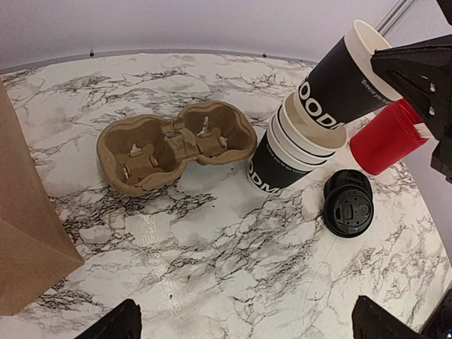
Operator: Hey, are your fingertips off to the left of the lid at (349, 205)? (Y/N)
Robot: Y.
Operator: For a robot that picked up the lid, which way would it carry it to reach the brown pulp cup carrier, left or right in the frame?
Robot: left
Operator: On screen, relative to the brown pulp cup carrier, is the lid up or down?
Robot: down
